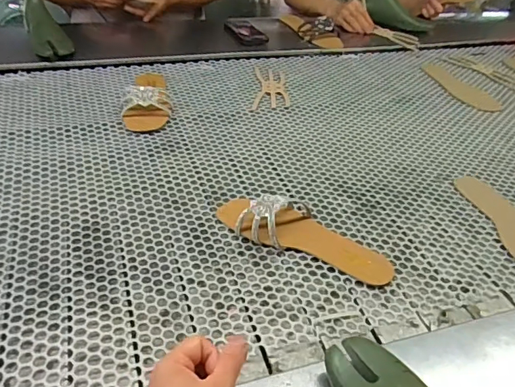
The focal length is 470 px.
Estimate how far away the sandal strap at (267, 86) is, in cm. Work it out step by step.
Endpoints: (256, 67), (256, 110)
Actual size ≈ 9.4 cm
Apparent size = 110 − 67 = 43 px
Depth = focal length × actual size ÷ apparent size = 470 × 9.4 ÷ 43 = 102.7 cm
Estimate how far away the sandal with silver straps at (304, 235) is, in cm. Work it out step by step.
Endpoints: (218, 207), (394, 271)
Actual size ≈ 25.7 cm
Apparent size = √((394 − 218)² + (271 − 207)²) = 187 px
Depth = focal length × actual size ÷ apparent size = 470 × 25.7 ÷ 187 = 64.6 cm
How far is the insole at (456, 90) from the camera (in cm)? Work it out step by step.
Endpoints: (421, 65), (499, 111)
Actual size ≈ 21.6 cm
Apparent size = √((499 − 421)² + (111 − 65)²) = 91 px
Depth = focal length × actual size ÷ apparent size = 470 × 21.6 ÷ 91 = 111.6 cm
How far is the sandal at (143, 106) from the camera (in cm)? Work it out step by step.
Endpoints: (147, 72), (147, 132)
Actual size ≈ 11.8 cm
Apparent size = 132 − 72 = 60 px
Depth = focal length × actual size ÷ apparent size = 470 × 11.8 ÷ 60 = 92.4 cm
